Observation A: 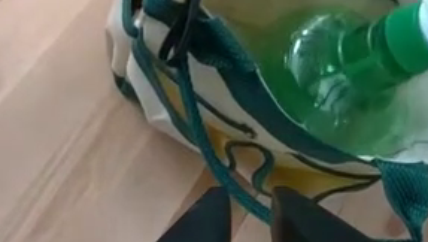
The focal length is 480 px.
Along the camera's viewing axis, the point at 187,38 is 195 mm out.
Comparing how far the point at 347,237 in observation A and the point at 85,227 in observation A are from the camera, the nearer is the point at 347,237 in observation A.
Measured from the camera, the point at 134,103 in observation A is 331 mm away.
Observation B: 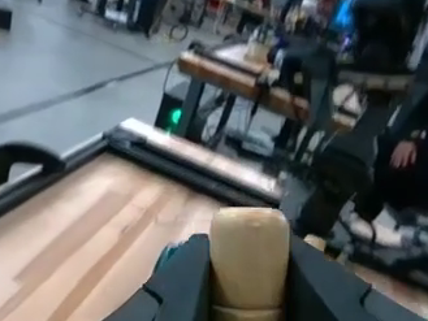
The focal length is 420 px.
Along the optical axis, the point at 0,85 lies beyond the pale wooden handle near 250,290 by 2977 mm.
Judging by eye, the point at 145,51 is 5147 mm from the camera.
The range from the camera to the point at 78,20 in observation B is 5413 mm.
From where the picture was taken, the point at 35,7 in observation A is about 328 mm away.
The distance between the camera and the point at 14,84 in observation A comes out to 312 mm.
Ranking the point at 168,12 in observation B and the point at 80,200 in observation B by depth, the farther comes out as the point at 168,12 in observation B.
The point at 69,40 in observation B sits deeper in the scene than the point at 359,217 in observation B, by 3933 mm.
